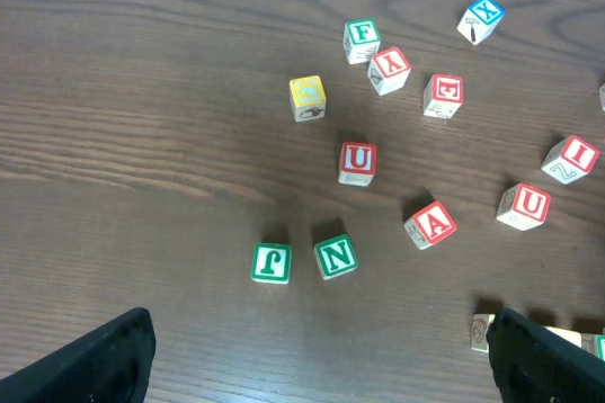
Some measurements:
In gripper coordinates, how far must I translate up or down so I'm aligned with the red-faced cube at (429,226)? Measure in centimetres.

Down by 9 centimetres.

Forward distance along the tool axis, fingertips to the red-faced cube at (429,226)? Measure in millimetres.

Approx. 203 millimetres.

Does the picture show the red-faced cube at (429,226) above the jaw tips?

Yes.

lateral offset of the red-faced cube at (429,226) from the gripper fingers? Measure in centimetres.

Right by 10 centimetres.

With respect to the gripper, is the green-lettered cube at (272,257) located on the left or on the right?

Left.

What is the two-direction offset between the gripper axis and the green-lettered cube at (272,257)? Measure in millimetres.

Left by 37 millimetres / down by 102 millimetres.

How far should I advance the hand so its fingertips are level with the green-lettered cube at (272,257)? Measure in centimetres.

Approx. 18 centimetres.

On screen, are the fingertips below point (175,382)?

No.

